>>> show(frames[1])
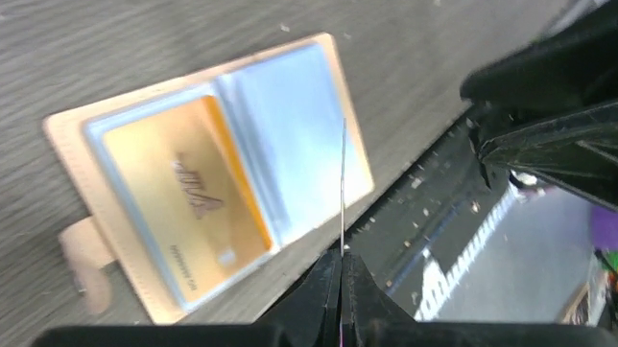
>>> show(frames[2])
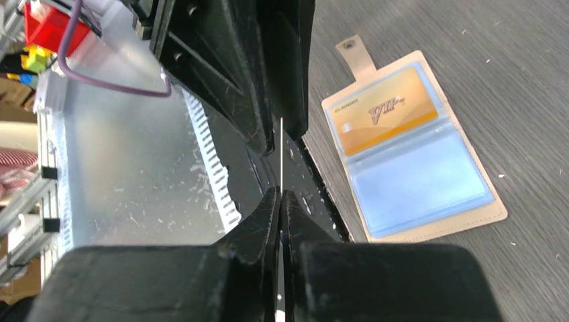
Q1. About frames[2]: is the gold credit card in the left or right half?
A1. right

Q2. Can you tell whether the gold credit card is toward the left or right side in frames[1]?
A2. left

